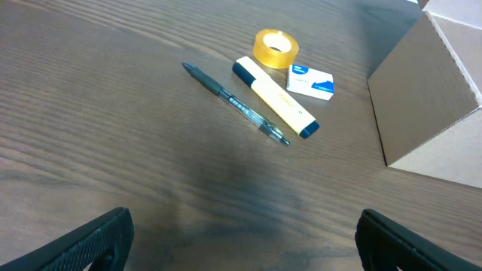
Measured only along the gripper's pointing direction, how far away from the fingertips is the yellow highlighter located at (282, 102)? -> roughly 7 in
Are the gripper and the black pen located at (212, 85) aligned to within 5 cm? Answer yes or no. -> yes
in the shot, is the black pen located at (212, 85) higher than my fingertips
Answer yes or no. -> yes
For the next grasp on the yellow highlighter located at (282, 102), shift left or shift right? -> right
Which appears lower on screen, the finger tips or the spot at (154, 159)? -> the finger tips
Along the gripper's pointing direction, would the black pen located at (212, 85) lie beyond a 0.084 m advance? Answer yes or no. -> yes
